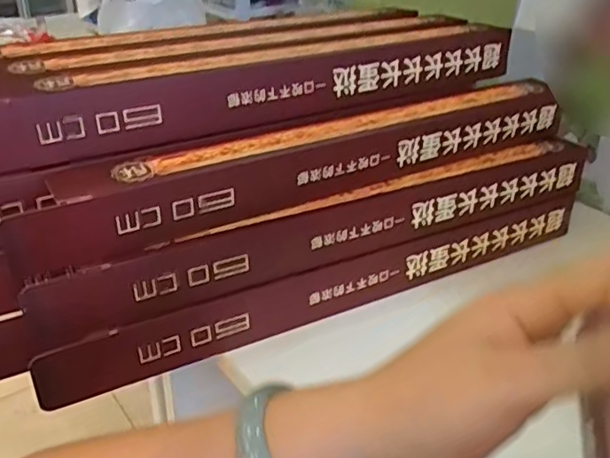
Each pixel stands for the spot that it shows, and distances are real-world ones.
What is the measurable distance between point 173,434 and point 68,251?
0.776 feet

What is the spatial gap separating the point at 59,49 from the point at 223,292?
329 millimetres

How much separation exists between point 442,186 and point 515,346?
1.491 ft

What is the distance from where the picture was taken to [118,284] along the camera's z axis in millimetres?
514

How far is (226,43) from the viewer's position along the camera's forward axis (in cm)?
67.0

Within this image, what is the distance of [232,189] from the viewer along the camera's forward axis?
1.814 feet

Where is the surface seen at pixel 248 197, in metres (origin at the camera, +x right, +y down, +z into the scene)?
(-0.054, -0.030, 0.567)

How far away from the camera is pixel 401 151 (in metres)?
0.647

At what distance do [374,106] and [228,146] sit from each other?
21.3 cm

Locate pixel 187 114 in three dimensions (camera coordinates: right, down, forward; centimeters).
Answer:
(-11.4, -11.2, 58.0)

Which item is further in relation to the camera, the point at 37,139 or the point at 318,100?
the point at 318,100

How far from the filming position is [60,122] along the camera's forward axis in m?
0.504

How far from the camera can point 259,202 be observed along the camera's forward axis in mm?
576

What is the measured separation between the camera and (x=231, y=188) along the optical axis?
55.2cm

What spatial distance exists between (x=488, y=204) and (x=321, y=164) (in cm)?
23.2

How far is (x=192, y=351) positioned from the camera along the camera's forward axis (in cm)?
57.1

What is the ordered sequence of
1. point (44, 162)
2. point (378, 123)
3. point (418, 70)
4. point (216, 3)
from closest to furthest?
1. point (44, 162)
2. point (378, 123)
3. point (418, 70)
4. point (216, 3)

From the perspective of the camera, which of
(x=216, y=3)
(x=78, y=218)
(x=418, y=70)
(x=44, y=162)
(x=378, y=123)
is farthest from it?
(x=216, y=3)

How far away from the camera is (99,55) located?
630mm

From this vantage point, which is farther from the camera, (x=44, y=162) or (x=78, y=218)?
(x=44, y=162)

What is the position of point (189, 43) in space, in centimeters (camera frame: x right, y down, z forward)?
(-13.1, -20.9, 67.4)

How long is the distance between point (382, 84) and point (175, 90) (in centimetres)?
24.8
